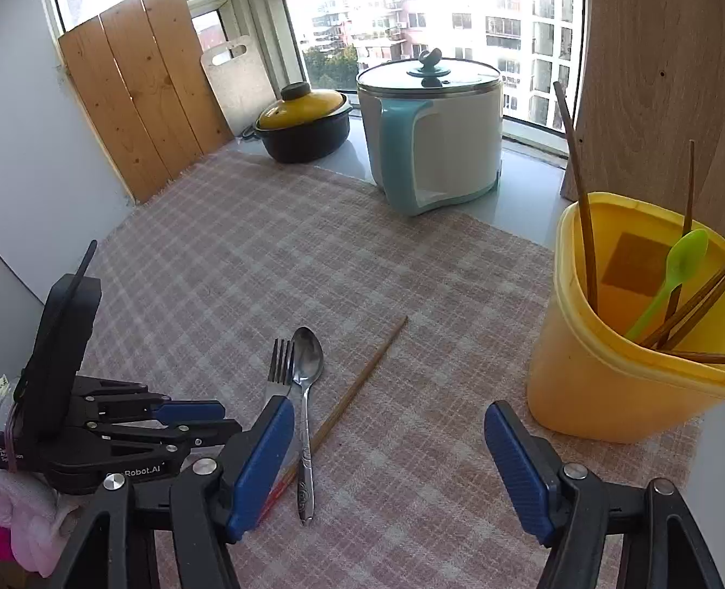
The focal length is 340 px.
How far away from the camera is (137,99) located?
472 mm

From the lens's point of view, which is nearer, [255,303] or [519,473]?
[519,473]

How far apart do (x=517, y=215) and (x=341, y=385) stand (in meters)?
0.278

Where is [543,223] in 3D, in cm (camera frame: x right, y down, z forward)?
(21.0, -8.5, 34.4)

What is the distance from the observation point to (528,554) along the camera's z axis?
0.506ft

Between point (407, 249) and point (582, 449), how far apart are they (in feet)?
0.831

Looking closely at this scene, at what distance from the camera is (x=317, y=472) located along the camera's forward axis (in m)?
0.225

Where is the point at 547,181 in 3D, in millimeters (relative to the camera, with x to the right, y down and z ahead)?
(254, -161, 395)

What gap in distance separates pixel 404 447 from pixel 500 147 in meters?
0.344

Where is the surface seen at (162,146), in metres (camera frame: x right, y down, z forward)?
(-0.429, -0.320, 0.571)

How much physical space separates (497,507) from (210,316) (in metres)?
0.333

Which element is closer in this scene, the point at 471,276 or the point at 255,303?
the point at 471,276

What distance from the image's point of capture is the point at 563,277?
0.131 meters

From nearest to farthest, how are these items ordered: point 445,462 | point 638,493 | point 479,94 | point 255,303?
point 638,493, point 445,462, point 479,94, point 255,303

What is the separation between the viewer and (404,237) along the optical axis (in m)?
0.361

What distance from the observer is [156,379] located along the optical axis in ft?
1.005

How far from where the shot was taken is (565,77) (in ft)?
1.166

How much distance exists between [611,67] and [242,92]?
0.719 meters

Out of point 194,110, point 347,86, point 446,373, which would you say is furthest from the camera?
point 347,86

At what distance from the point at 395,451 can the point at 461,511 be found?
0.220ft

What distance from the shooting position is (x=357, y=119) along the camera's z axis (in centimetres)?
61.2

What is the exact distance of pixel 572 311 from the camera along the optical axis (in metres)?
0.120

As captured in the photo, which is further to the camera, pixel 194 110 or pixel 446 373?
pixel 194 110
